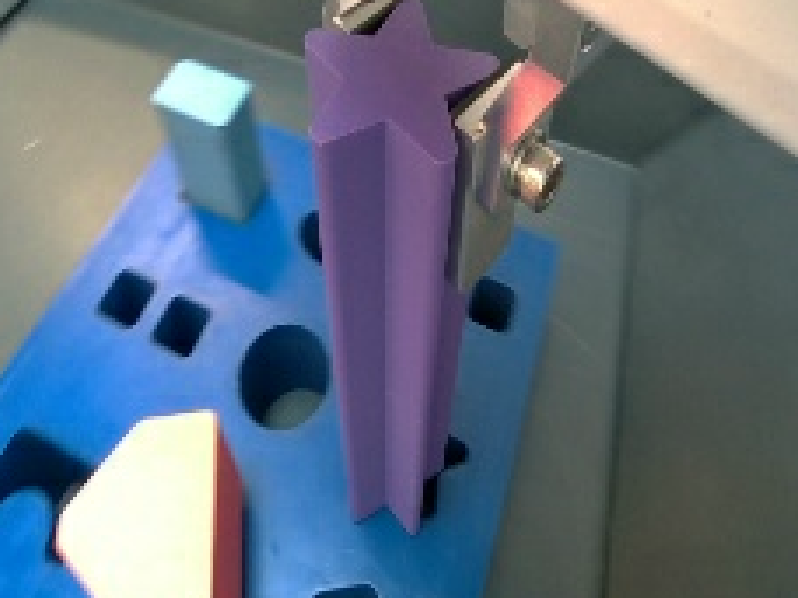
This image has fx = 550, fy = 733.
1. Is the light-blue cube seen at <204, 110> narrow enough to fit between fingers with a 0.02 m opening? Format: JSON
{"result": false}
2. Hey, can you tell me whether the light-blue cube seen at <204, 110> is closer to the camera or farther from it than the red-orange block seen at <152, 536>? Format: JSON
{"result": "farther"}
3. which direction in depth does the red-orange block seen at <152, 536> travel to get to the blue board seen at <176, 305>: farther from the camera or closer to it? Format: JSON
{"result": "farther"}
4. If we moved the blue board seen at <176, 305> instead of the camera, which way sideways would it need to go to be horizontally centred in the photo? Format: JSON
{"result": "right"}
